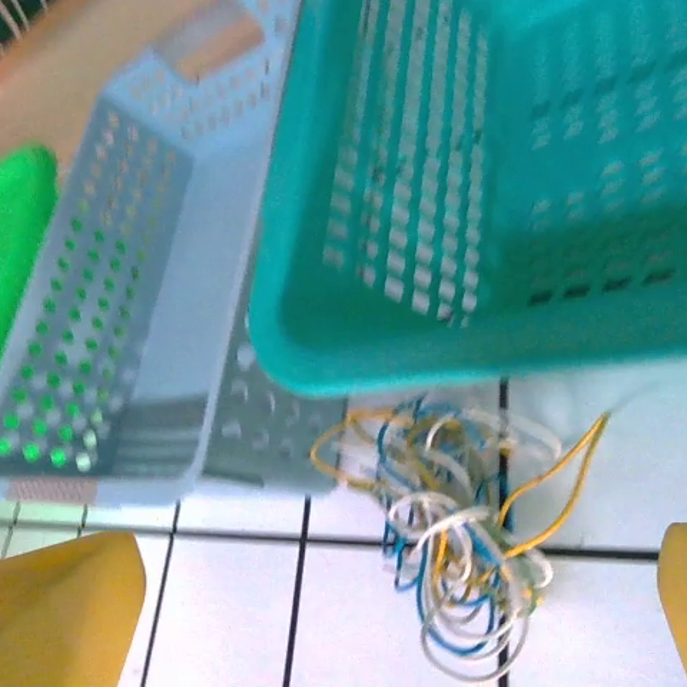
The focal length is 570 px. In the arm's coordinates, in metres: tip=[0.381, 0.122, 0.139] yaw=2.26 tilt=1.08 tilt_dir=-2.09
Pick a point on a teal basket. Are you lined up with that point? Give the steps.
Teal basket: at (517, 185)
Going straight down, the gripper lands at: (607, 604)
Offset right in the picture ≈ -0.001 m
Offset up in the picture ≈ 0.175 m
Picture right, in the arm's axes = (cos(yaw), sin(yaw)) = (cos(2.26), sin(2.26)) = (-0.636, 0.772)
Picture up, in the arm's axes = (-sin(yaw), cos(yaw)) = (-0.772, -0.636)
Move = offset right · picture right + offset up · picture up = -0.001 · (-0.636, 0.772) + 0.175 · (-0.772, -0.636) = (-0.134, -0.112) m
Goal = tip + move = (0.381, 0.122) + (-0.134, -0.112) = (0.247, 0.010) m
Distance to move = √((-0.134)² + (-0.112)²) = 0.175 m
Lined up (within 0.02 m)? 0.175 ≥ 0.02, so no
